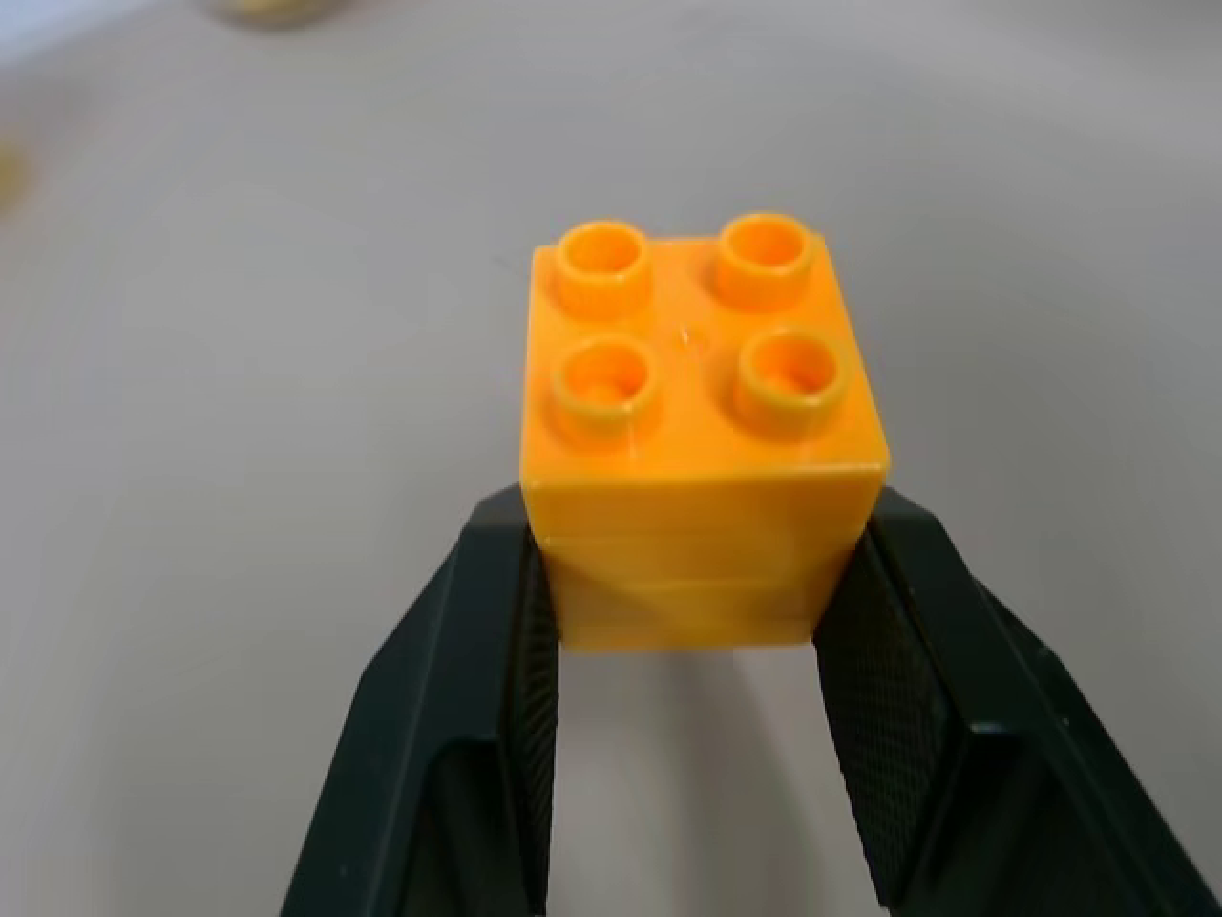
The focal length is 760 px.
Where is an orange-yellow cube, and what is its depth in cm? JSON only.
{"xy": [707, 459], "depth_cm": 6.6}
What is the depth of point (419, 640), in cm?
6.6
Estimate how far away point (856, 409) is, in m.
0.069
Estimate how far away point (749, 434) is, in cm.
6.8
